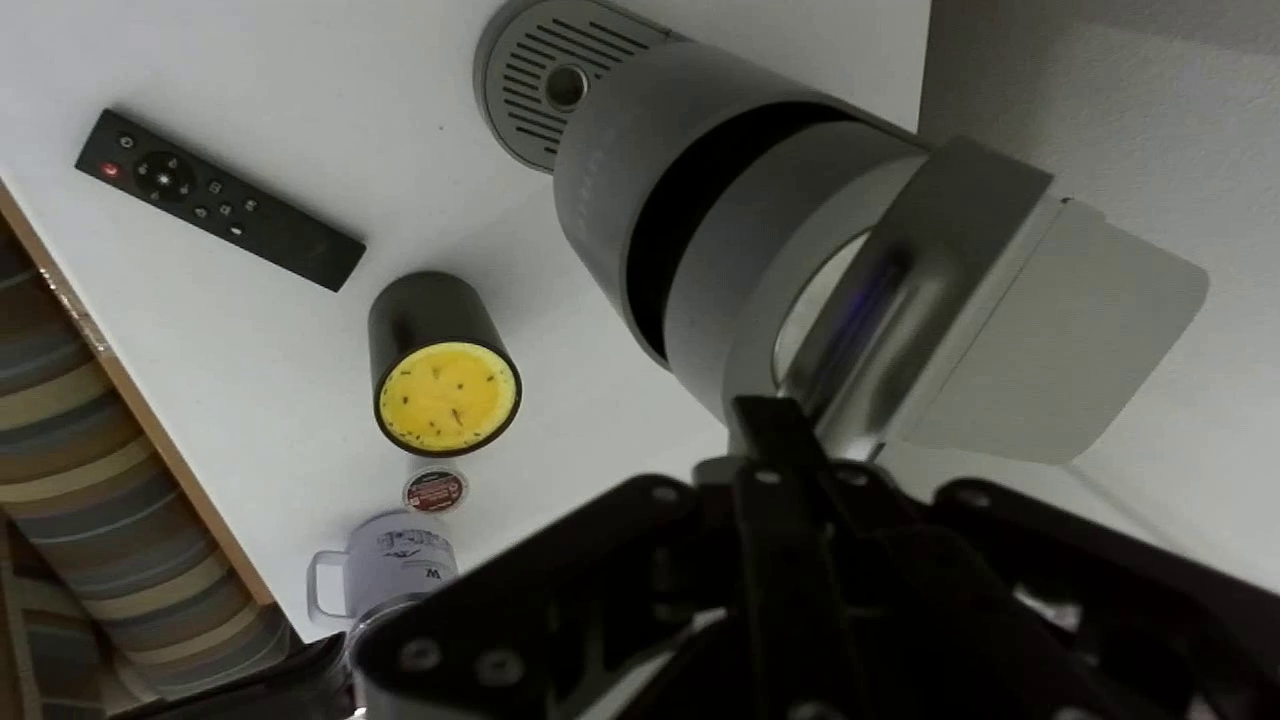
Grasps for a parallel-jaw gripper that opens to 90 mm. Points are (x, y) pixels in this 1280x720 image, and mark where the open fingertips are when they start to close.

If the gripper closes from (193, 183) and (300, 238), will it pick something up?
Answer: No

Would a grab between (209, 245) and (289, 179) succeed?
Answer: Yes

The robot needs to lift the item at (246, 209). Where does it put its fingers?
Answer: [[212, 245], [260, 165]]

